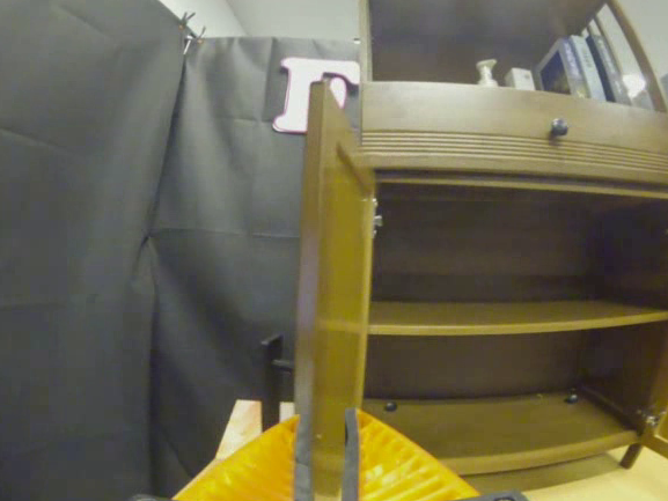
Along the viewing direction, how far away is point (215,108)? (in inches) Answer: 43.9
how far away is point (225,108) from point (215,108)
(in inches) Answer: 1.3
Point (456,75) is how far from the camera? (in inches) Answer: 34.2
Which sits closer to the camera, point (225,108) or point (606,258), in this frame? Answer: point (606,258)
